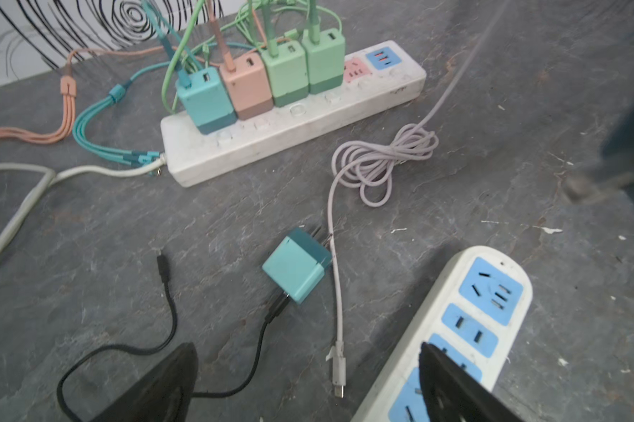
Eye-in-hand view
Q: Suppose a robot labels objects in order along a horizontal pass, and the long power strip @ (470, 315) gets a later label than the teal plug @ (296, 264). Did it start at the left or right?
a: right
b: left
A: b: left
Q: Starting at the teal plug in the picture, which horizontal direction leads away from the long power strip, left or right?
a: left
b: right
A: a: left
